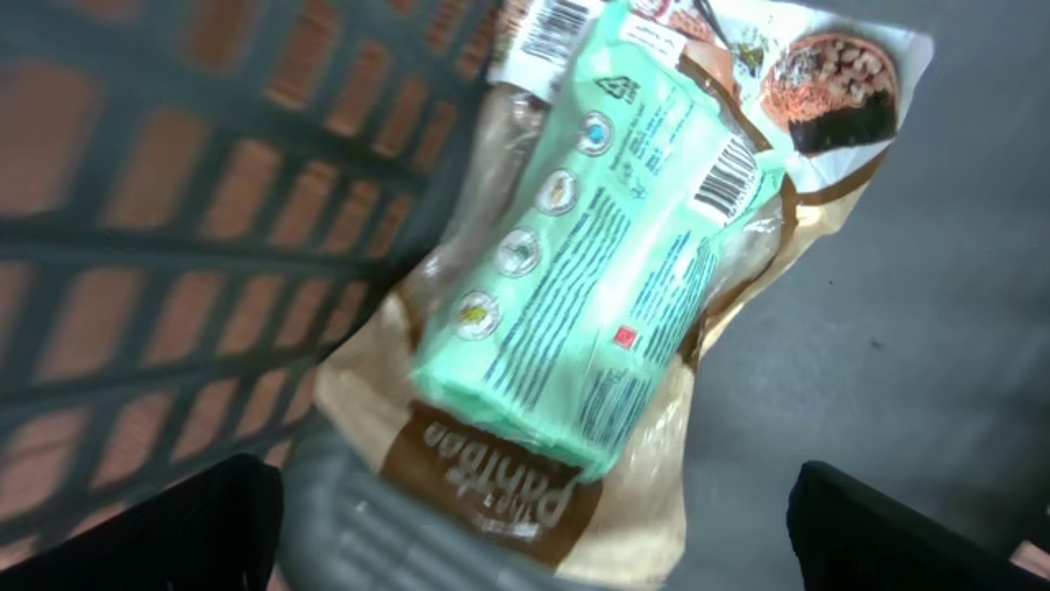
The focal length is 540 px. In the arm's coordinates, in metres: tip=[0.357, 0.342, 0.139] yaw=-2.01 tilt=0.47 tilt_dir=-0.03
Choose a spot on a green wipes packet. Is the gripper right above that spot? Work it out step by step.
Green wipes packet: at (560, 322)
Where the gripper would land: (559, 417)
Gap right in the image: about 0.000 m
Gap up in the image: about 0.026 m
Image right, in the arm's axes = (cos(yaw), sin(yaw)) = (cos(-2.01), sin(-2.01)) = (-0.425, -0.905)
Image up, in the arm's axes = (-sin(yaw), cos(yaw)) = (0.905, -0.425)
Move = gap right * image right + gap up * image up = 0.000 * (-0.425, -0.905) + 0.026 * (0.905, -0.425) = (0.024, -0.011) m
New position = tip + move = (0.357, 0.342) + (0.024, -0.011) = (0.381, 0.331) m
Length of the move = sqrt(0.024^2 + (-0.011)^2) = 0.026 m
Lined up (within 0.02 m)? 0.026 >= 0.02, so no
